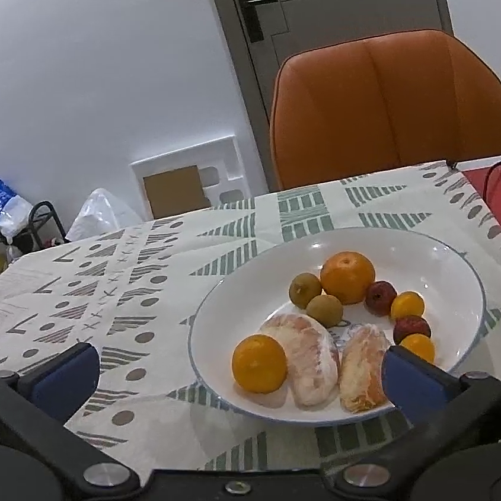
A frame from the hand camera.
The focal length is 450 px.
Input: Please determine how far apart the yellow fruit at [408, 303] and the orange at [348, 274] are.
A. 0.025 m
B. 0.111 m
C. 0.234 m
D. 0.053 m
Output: D
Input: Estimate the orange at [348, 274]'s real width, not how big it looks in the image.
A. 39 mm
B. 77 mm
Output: A
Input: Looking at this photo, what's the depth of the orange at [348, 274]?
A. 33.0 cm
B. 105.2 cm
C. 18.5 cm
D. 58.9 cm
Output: A
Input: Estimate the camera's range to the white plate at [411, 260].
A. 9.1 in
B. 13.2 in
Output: B
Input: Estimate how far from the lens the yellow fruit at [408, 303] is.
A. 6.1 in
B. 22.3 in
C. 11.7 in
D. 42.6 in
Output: C
